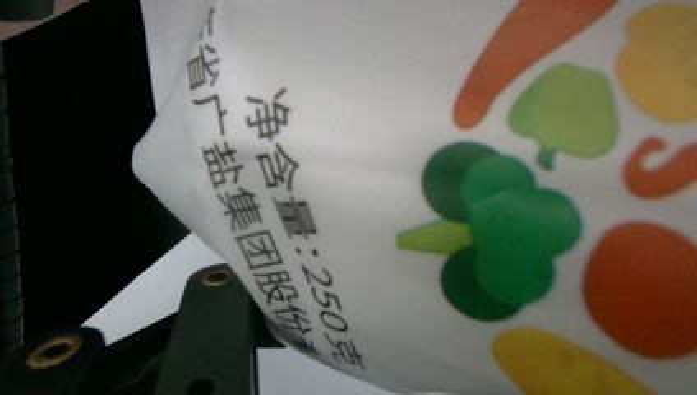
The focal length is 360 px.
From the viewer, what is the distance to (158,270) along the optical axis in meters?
0.35

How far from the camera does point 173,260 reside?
0.35m

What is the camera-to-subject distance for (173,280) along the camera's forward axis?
0.33 metres

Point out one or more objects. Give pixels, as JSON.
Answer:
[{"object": "bag", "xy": [410, 124]}]

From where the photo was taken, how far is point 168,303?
0.30m

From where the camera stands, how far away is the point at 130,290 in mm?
346
